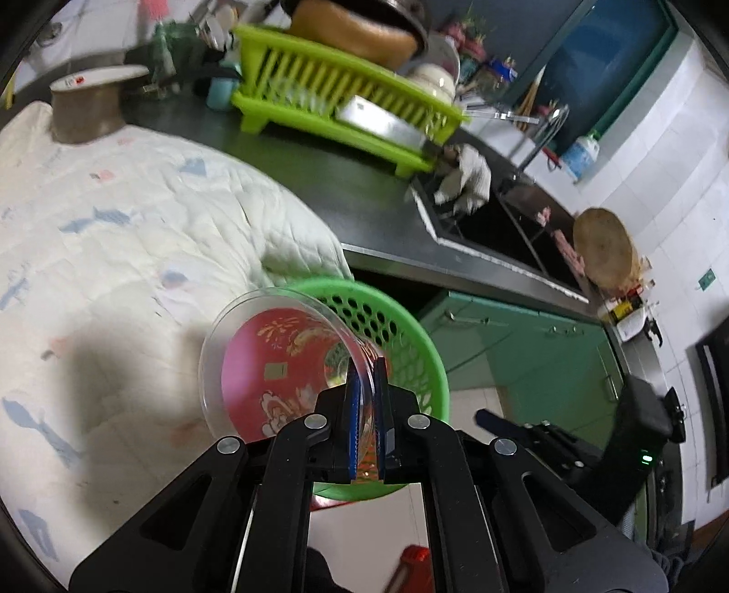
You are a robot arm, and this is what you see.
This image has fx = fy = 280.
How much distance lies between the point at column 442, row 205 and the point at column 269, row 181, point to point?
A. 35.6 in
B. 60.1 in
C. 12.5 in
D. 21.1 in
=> C
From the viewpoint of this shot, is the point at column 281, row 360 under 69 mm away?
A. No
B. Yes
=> A
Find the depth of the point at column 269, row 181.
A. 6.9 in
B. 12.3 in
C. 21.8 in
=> B
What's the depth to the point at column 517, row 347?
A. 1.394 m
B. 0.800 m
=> B
